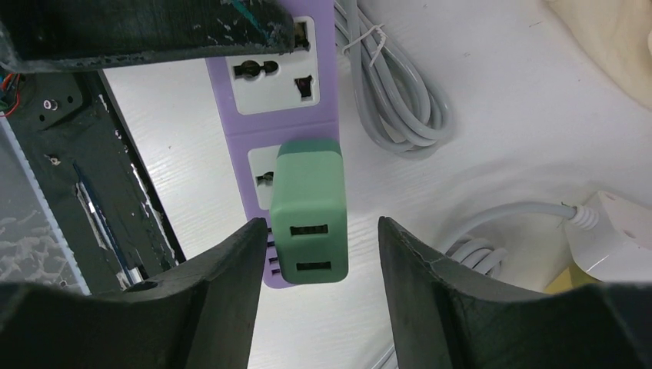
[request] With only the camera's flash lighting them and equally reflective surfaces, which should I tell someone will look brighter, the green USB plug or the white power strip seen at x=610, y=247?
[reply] the green USB plug
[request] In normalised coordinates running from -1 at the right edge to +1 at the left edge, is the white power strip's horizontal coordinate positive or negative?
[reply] negative
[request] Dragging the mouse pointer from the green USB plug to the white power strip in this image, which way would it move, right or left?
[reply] right
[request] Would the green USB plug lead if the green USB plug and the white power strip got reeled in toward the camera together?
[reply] yes
